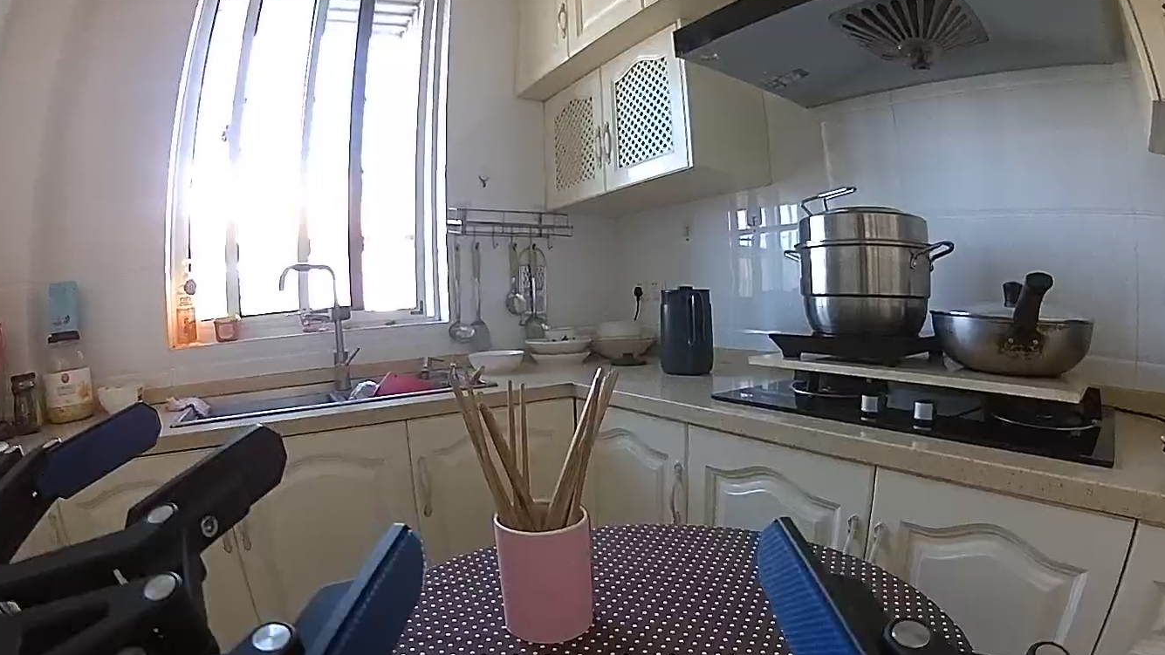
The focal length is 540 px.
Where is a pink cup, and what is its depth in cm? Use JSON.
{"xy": [546, 569], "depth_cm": 41.3}
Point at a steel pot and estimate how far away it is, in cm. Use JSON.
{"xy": [1012, 337], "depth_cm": 59.6}
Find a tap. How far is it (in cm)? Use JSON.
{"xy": [338, 313], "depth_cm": 138.1}
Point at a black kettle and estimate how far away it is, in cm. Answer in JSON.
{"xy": [687, 321], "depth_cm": 135.4}
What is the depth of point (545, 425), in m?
1.302
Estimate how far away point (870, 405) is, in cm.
78.5
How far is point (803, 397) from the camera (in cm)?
99.3
